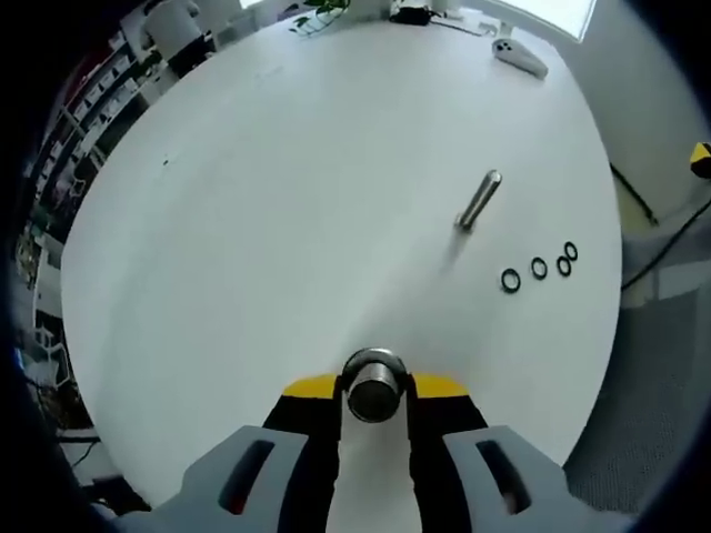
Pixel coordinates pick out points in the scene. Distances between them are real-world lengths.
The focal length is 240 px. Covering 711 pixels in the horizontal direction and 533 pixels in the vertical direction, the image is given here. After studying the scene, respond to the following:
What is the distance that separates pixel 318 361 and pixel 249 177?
0.577 ft

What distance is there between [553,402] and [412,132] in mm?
272

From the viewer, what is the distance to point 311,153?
194mm

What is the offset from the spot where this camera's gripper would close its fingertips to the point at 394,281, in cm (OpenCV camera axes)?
(1.8, -4.4, 3.2)

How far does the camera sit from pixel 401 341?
14.5 centimetres

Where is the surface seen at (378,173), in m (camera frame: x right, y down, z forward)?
(0.006, -0.081, 0.183)

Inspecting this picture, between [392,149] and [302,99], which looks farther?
[302,99]

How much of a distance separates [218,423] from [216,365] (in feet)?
0.16

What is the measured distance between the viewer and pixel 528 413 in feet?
0.40

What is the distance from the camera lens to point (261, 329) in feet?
0.49

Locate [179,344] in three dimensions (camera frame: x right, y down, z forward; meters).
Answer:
(-0.165, 0.063, 0.145)

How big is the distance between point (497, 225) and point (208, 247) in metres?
0.24

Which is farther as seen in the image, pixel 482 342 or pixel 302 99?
pixel 302 99

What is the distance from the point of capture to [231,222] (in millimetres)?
176

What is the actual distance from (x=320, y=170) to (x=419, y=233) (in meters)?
0.10

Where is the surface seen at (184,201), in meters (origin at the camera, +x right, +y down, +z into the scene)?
(-0.203, -0.076, 0.189)

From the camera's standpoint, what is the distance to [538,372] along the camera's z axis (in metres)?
0.13

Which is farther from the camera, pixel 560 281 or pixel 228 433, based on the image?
pixel 560 281

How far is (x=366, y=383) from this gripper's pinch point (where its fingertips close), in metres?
0.05

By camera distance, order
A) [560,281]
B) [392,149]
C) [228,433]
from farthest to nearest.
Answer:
[392,149] → [560,281] → [228,433]

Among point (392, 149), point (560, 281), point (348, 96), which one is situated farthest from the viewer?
point (348, 96)

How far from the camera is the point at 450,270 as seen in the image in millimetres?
157

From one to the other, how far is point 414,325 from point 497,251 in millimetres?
85

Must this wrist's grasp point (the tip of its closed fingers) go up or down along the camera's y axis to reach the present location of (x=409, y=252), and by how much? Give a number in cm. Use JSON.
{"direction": "up", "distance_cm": 6.3}

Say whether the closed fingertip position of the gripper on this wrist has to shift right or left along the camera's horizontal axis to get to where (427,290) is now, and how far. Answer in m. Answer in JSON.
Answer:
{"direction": "right", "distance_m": 0.040}

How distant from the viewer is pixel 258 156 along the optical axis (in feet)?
0.65

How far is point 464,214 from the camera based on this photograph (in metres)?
0.15
